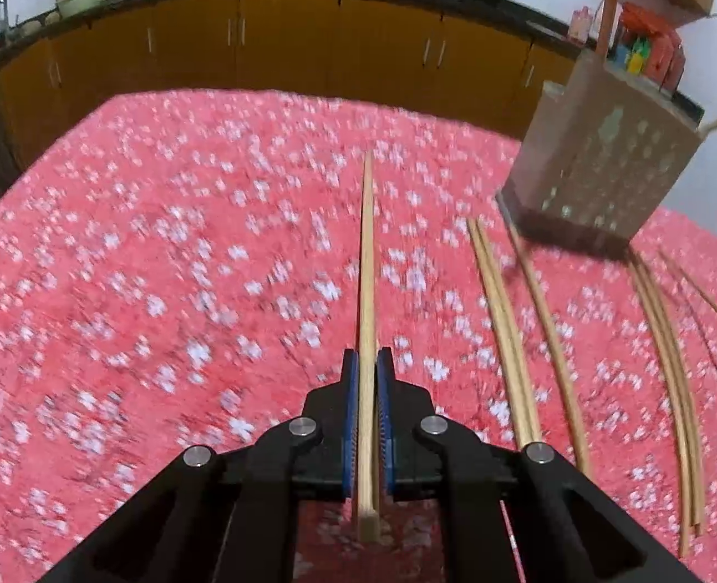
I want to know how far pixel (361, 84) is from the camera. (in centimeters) 116.5 cm.
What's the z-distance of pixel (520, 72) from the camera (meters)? 1.060 m.
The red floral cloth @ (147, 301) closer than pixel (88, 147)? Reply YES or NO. YES.
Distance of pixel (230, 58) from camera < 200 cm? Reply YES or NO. YES.
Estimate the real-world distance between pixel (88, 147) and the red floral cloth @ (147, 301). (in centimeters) 22.7 cm.
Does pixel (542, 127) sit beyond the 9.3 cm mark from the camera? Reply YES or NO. YES.
